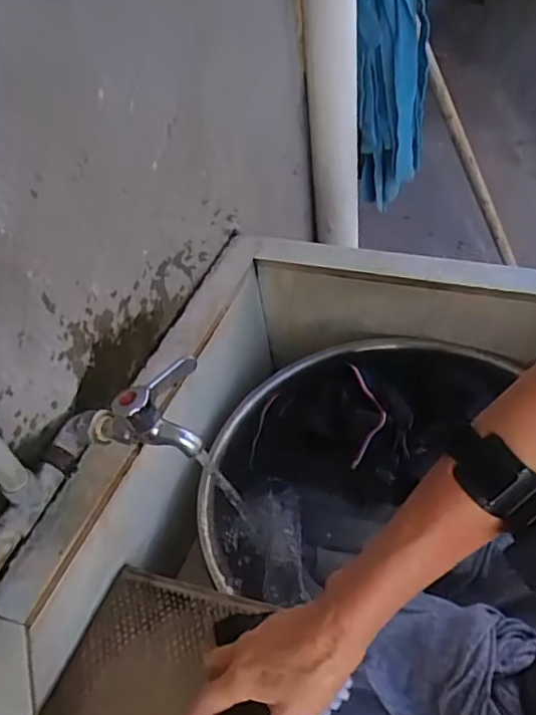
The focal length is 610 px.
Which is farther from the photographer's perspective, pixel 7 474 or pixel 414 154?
pixel 414 154

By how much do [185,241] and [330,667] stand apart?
45.7cm

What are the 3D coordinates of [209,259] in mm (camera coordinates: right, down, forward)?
(-67, -113, 721)

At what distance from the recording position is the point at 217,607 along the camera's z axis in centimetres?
52.5

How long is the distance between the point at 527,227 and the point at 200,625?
5.411 feet

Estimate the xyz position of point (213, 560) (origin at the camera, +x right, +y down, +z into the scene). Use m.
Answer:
(-0.052, 0.195, 0.573)

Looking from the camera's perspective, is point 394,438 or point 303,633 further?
point 394,438

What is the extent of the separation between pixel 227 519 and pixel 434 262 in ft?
1.19

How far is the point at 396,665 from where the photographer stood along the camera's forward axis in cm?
43.6

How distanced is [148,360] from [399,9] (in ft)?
1.85

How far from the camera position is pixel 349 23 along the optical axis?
795mm

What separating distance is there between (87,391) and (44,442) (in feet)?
0.22

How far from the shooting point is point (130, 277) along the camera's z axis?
1.949 ft

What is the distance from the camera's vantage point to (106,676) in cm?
50.5

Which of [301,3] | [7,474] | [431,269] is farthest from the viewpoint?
[301,3]

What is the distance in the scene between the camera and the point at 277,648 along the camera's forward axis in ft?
1.28

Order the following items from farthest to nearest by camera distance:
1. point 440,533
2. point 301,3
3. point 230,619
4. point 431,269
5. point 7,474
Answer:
point 301,3, point 431,269, point 230,619, point 7,474, point 440,533

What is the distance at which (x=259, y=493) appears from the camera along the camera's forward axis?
2.002 feet

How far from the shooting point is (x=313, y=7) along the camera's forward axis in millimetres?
778

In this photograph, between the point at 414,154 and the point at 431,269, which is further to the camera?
the point at 414,154

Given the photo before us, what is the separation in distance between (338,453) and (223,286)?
0.24m

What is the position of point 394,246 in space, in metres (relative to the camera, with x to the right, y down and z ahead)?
(0.376, -0.325, 1.799)

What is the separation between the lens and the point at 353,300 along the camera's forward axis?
729mm
